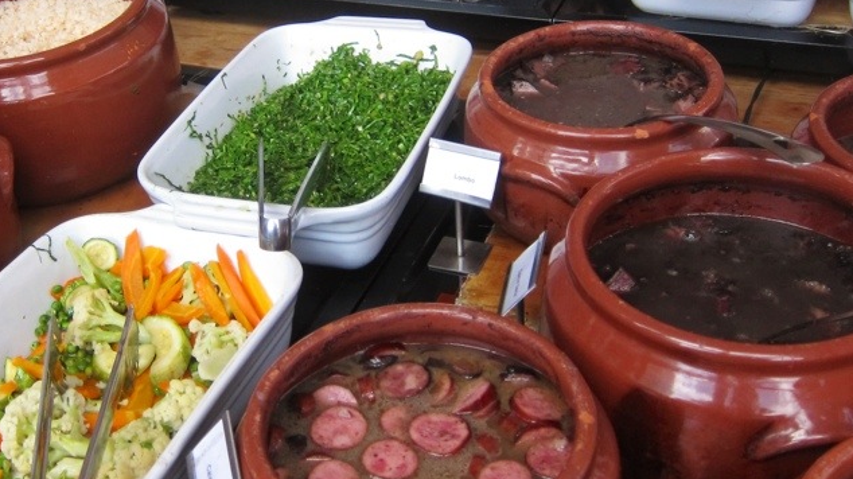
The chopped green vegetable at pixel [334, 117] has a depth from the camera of 1.46 m.
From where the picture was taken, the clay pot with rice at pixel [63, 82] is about 1.43 m away.
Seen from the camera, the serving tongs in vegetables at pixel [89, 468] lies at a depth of 1.04 m.
